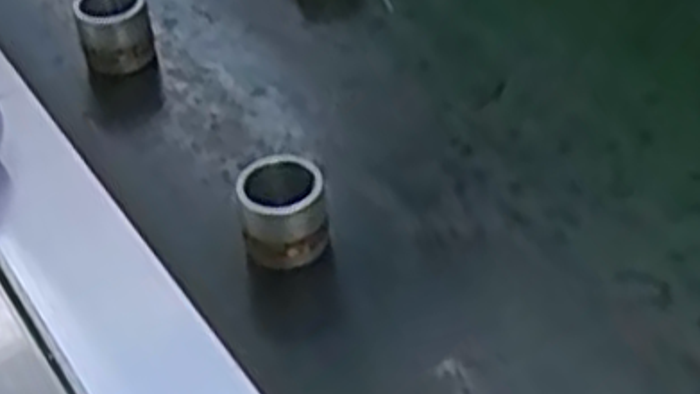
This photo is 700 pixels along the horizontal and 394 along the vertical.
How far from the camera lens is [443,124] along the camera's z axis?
0.39m

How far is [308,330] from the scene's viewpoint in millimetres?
335

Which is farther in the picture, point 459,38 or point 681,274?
point 459,38

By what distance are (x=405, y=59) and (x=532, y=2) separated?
0.173 ft

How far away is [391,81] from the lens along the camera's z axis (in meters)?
0.41

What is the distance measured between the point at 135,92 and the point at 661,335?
0.20m

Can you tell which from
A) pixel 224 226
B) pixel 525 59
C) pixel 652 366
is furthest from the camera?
pixel 525 59

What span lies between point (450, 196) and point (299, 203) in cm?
5.1

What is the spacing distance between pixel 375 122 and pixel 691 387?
14.2 cm

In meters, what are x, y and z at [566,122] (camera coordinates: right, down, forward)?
(0.071, -0.024, 0.386)

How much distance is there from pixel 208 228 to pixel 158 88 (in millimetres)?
72

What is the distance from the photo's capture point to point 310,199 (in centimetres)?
34.1

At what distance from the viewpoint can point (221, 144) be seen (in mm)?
396

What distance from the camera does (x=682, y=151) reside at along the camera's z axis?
1.227 feet

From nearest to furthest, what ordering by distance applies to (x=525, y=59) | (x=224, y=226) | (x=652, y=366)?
(x=652, y=366)
(x=224, y=226)
(x=525, y=59)

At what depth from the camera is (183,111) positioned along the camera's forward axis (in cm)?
41.0

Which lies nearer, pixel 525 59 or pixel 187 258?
pixel 187 258

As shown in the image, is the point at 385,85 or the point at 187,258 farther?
the point at 385,85

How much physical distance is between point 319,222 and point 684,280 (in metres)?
0.11

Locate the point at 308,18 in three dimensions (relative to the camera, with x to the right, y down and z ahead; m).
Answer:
(-0.015, -0.067, 0.448)

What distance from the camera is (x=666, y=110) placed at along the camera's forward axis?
387 millimetres

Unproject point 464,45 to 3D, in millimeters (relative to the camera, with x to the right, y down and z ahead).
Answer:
(40, -53, 417)

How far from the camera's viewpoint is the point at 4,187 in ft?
1.25
